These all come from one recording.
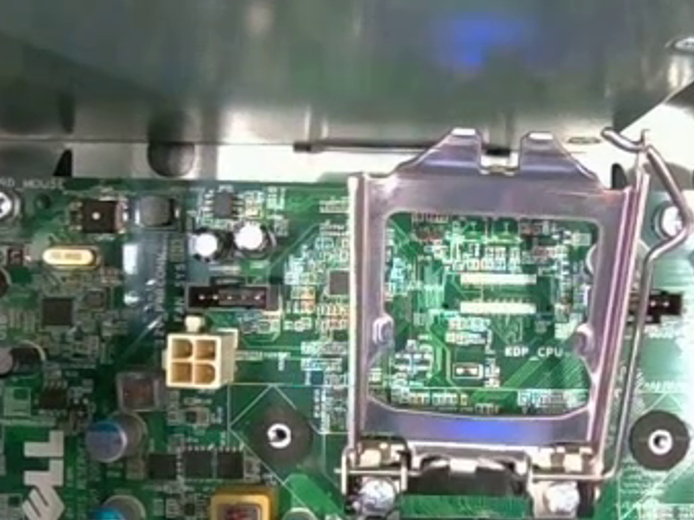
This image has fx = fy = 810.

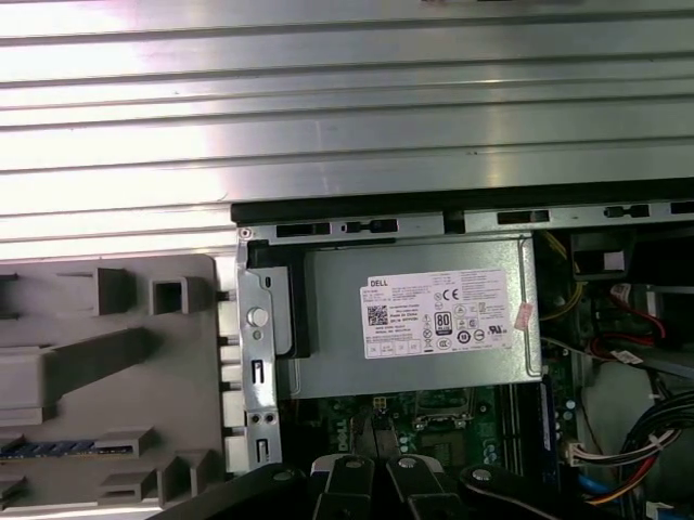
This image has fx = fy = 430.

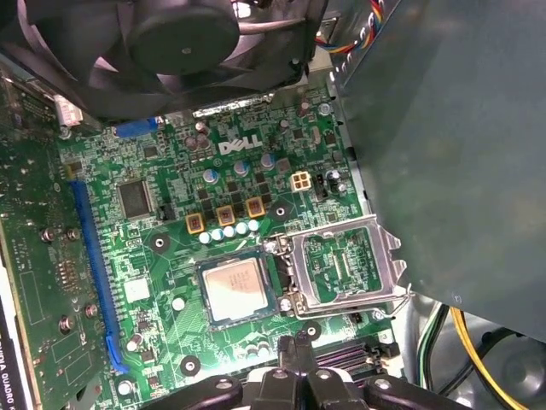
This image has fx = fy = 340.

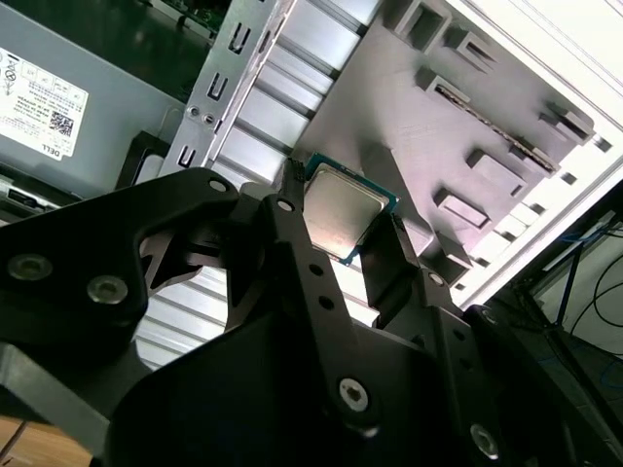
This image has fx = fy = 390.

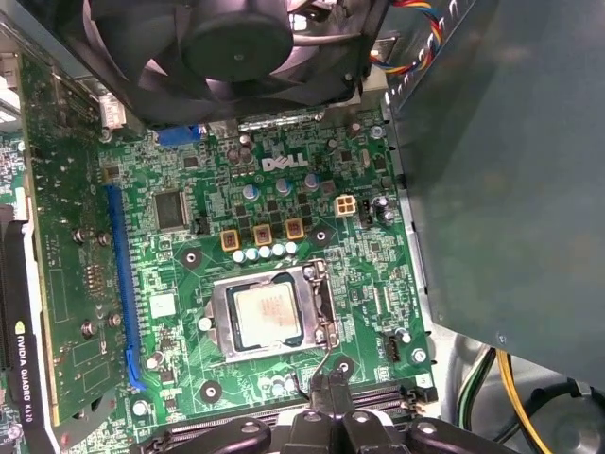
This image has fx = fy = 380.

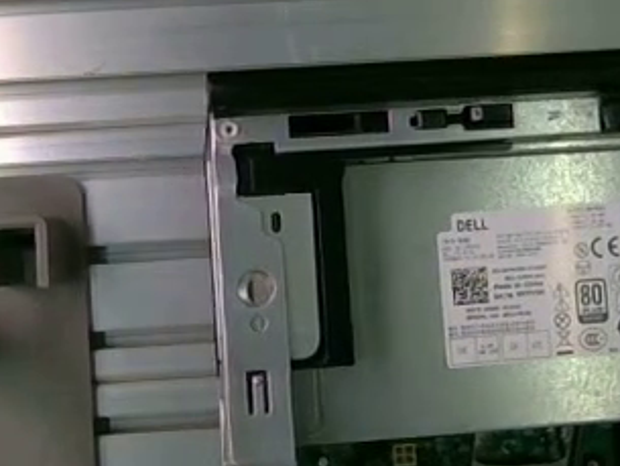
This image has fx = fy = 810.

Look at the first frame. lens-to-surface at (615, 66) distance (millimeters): 102
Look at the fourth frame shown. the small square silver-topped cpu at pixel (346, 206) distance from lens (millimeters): 148
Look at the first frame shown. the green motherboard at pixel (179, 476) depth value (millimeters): 161
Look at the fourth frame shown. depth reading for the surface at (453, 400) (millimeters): 72
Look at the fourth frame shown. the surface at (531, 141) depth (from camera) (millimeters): 347
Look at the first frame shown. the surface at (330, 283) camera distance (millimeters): 160
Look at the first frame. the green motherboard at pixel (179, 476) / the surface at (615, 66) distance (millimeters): 112
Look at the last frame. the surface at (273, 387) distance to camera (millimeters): 209
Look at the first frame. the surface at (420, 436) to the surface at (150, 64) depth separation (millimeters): 39
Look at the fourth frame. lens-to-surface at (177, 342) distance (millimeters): 498
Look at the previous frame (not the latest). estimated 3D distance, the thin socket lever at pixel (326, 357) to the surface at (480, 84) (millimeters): 154
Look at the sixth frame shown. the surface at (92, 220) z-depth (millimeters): 370
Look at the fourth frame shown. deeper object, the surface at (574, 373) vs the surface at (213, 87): surface at (574, 373)
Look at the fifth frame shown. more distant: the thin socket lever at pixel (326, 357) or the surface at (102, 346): thin socket lever at pixel (326, 357)
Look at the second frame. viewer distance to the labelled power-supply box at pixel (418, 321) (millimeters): 224
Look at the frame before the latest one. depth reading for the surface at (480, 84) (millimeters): 136
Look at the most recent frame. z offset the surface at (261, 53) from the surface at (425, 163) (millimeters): 154
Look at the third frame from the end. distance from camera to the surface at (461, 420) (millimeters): 68
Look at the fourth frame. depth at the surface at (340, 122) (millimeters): 341
